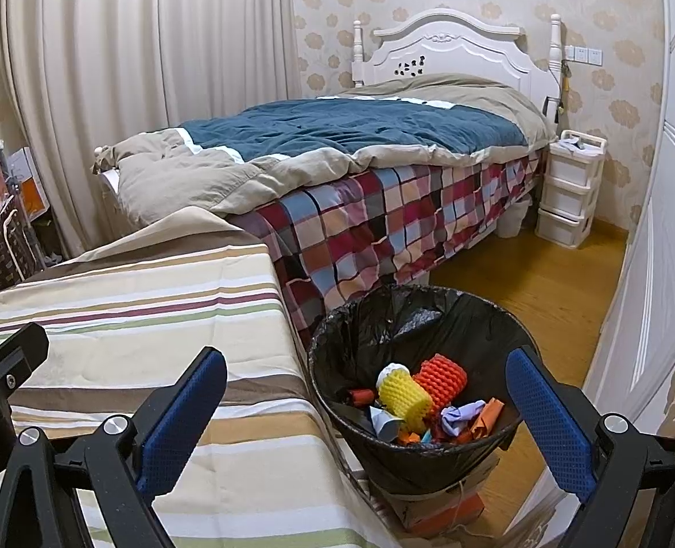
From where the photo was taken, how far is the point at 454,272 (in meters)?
1.505

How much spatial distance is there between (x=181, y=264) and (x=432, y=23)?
2.281 m

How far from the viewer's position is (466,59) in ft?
5.902

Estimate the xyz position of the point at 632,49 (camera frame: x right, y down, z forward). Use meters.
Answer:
(1.527, -1.170, 1.073)

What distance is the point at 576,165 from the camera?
138.2 centimetres

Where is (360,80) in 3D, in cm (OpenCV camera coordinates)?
(15.5, -151.1, 247.1)

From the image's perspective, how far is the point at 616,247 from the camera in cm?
154.9

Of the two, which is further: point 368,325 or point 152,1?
point 152,1

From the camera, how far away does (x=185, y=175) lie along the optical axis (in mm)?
646

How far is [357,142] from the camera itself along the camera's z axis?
2.618 ft

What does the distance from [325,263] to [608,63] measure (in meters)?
1.885

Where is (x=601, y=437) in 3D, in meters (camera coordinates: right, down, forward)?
(0.060, 0.039, 0.058)

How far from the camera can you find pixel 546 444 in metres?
0.075

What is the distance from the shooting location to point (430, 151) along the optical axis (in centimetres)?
87.8

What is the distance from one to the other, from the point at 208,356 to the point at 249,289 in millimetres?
299

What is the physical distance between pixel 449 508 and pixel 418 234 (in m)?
0.721

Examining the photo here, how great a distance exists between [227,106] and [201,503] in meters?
2.410

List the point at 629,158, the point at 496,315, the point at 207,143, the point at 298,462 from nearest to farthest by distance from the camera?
1. the point at 298,462
2. the point at 496,315
3. the point at 207,143
4. the point at 629,158

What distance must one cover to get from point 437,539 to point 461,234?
95.9cm

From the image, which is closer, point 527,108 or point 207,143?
point 207,143

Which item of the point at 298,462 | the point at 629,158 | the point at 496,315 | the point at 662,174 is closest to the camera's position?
the point at 298,462

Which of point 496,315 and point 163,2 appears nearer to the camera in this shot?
point 496,315

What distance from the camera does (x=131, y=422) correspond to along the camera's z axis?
7.0 cm
